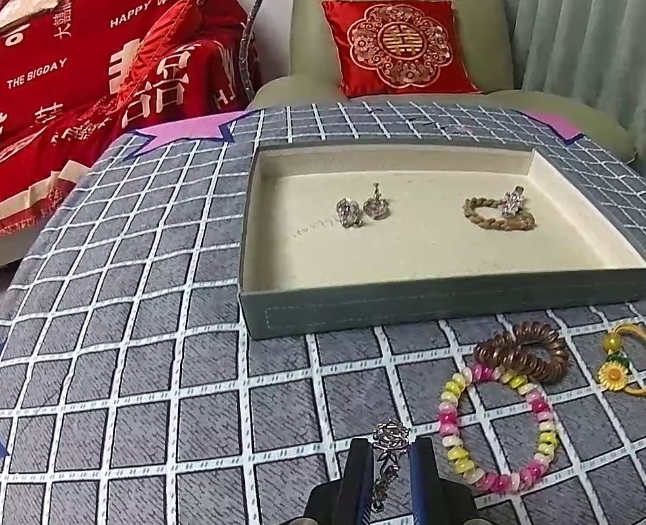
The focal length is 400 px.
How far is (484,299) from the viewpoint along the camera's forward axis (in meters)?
0.22

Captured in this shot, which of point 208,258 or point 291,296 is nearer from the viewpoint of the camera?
point 291,296

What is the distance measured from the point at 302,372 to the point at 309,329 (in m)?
0.03

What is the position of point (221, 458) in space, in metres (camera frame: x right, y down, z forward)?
(-0.051, 0.089, 0.170)

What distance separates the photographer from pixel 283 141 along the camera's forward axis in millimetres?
468

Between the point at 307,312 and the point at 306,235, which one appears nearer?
the point at 307,312

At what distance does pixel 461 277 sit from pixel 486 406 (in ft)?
0.23

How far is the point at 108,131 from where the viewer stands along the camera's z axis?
93.4 centimetres

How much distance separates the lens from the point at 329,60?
1.14 meters

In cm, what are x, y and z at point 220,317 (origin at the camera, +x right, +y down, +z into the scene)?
(-6.3, 3.2, 24.2)

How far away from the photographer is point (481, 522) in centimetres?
6.6

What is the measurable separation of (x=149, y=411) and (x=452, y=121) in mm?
526

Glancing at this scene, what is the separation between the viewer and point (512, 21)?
1.26m

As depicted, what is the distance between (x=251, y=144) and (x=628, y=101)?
3.466ft

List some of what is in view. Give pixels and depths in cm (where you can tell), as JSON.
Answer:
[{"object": "silver earring", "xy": [389, 456]}, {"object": "brown coil hair tie", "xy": [526, 351]}, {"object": "grey checked tabletop", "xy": [127, 391], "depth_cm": 20.2}, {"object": "braided gold bracelet", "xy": [498, 214]}, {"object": "pink-and-yellow bead bracelet", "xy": [497, 420]}, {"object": "green tray", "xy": [441, 302], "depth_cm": 22.1}]

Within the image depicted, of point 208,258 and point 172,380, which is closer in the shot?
point 172,380

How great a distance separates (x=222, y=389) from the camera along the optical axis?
202 mm

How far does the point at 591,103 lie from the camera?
103.4 centimetres
